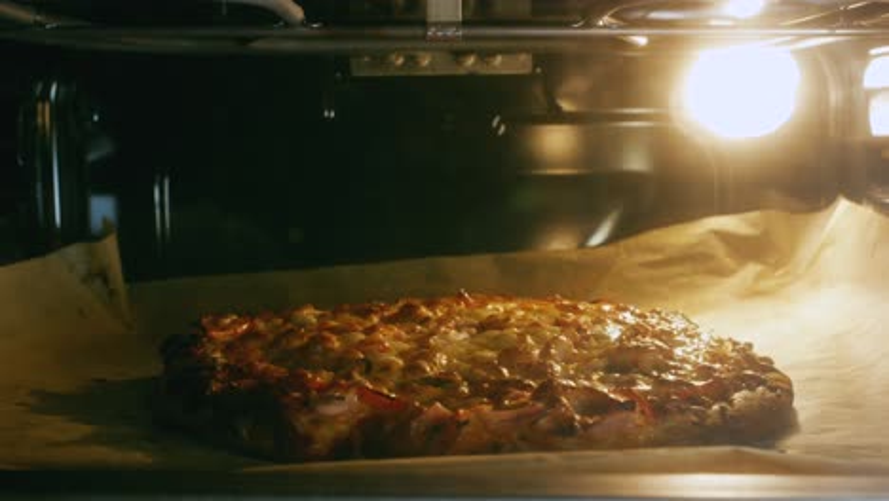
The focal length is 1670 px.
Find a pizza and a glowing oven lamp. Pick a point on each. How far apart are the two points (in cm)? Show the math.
Pizza: at (466, 378), depth: about 73.4 cm
Glowing oven lamp: at (741, 92), depth: about 90.0 cm
Difference in the image plane: about 20.7 cm
Depth difference = 90.0 - 73.4 = 16.6 cm
Distance = sqrt(difference in the image plane^2 + depth difference^2) = sqrt(20.7^2 + 16.6^2) = 26.5 cm
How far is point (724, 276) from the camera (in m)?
0.937
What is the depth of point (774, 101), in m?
0.902
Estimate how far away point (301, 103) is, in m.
0.889
